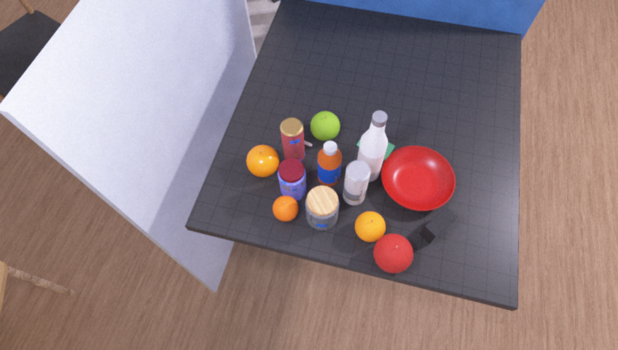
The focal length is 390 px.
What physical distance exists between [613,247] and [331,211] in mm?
1698

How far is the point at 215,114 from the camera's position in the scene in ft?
4.357

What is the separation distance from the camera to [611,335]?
1.645m

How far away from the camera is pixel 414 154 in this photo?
0.989 m

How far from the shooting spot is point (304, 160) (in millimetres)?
1008

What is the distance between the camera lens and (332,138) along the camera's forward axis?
1005 mm

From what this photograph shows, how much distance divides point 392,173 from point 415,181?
58 mm

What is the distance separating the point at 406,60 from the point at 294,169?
542mm

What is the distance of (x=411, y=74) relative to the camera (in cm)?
113.5

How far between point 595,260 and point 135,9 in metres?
2.067

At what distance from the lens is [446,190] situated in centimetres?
93.9

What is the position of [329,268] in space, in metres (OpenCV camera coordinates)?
(0.095, 0.429, 1.802)

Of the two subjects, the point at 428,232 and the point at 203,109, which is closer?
the point at 428,232

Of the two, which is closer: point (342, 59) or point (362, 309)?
point (342, 59)

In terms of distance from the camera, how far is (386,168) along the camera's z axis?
0.966 meters

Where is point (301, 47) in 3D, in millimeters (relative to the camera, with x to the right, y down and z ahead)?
(-23, -388, 1194)

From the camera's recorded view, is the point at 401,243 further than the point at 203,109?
No
